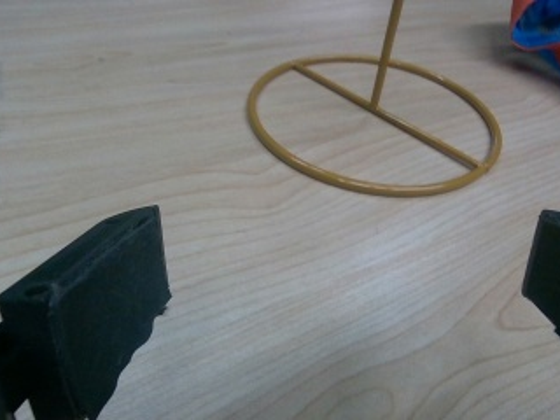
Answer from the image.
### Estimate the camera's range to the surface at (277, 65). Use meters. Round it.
About 0.29 meters from the camera.

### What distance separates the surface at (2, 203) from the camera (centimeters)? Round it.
Roughly 18 centimeters.

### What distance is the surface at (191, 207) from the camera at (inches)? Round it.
Estimated at 7 inches.

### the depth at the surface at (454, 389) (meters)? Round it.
Roughly 0.12 meters from the viewpoint.

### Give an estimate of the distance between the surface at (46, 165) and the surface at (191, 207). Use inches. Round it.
About 3 inches apart.

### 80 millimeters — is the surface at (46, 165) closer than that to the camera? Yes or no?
No

